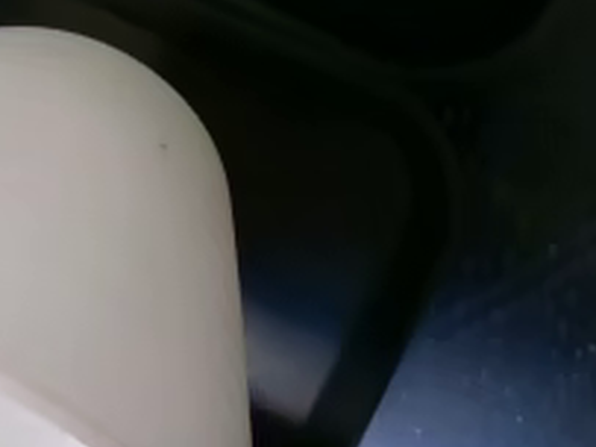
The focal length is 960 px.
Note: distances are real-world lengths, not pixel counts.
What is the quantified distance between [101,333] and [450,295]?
10.2cm

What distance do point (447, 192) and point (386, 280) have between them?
0.77 inches

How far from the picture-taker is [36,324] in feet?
0.259

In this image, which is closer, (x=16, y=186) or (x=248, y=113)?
(x=16, y=186)

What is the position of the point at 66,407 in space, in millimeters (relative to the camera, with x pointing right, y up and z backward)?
(-18, -14, -74)

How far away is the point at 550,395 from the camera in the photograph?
175mm

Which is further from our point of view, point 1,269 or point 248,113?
point 248,113

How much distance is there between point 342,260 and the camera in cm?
17.8

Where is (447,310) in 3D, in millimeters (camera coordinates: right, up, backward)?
(27, -16, -176)

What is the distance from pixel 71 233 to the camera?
0.094 metres

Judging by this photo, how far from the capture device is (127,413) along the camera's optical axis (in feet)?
0.259

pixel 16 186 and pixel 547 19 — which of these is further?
pixel 547 19

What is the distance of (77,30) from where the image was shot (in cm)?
18.0

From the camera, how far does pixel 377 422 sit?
0.591 feet

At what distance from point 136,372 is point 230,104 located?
0.100 m

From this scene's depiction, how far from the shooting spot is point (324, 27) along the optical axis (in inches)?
6.86

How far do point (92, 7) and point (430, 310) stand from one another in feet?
0.277

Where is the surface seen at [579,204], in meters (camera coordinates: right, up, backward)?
(0.049, 0.003, -0.171)

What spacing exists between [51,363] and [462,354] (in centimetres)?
11.2

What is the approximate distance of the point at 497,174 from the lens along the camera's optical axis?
172 mm

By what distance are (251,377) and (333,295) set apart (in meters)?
0.022
